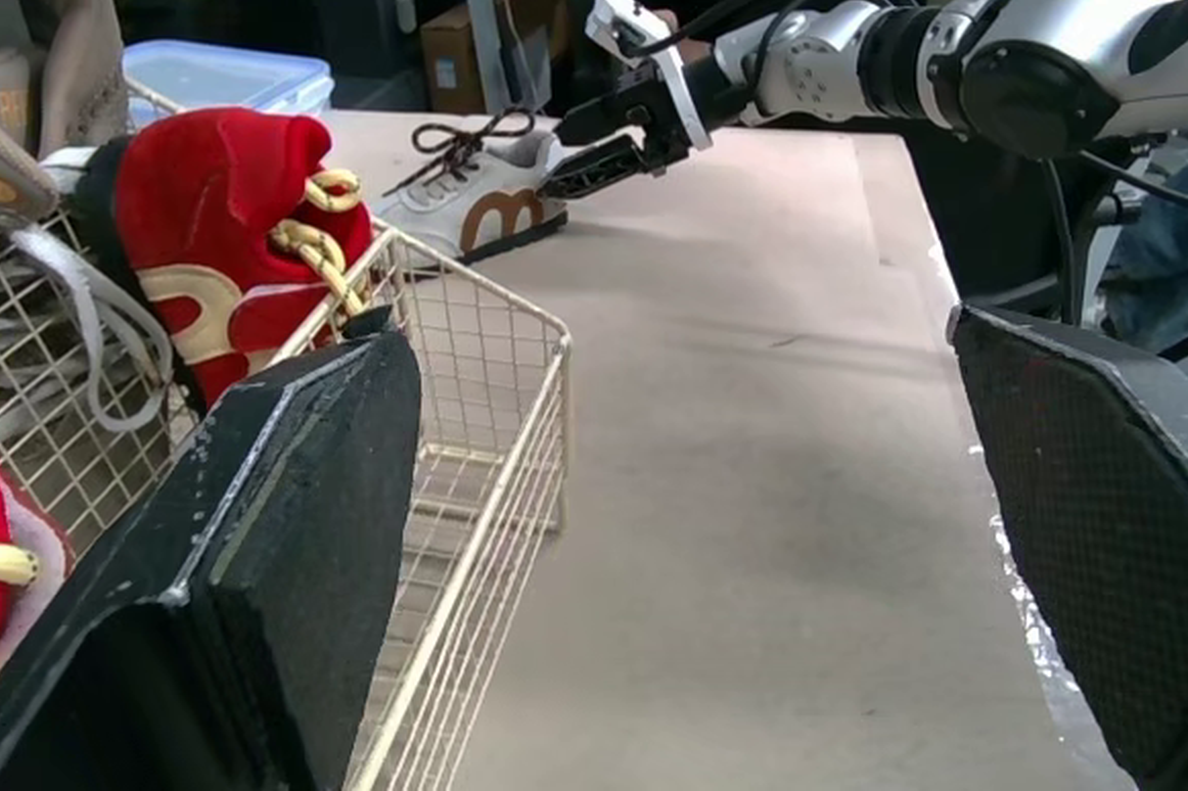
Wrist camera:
Query: Counting sideways only, which of the red shoe at pixel (227, 250) or the white shoe at pixel (473, 207) sits farther from the right side of the frame?
Result: The red shoe
Query: Would nudging the camera leftward bring the red shoe at pixel (227, 250) closer to the middle of the view?
Result: Yes
Query: Adding atmospheric haze in post, where far objects fade toward gray, which of the white shoe at pixel (473, 207) or the red shoe at pixel (227, 250) would fade more toward gray?
Result: The white shoe
Query: Sorting items by how far they are from the camera, farthest first, does the white shoe at pixel (473, 207) come after the red shoe at pixel (227, 250)?
Result: No
